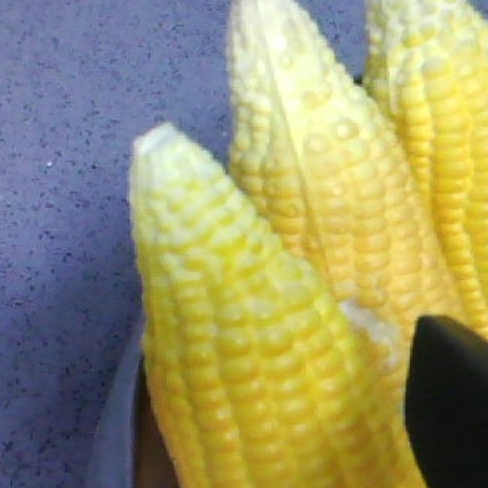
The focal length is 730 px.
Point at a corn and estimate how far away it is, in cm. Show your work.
Position in the image: (280, 428)
Opposite edges: (155, 413), (353, 331)
Size in pixels = √((353 − 155)² + (413 − 331)²) = 214 px
Actual size ≈ 4.0 cm
Depth = focal length × actual size ÷ size in pixels = 730 × 4.0 ÷ 214 = 13.6 cm
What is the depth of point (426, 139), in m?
0.18
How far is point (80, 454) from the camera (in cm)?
28.3
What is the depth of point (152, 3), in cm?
40.1
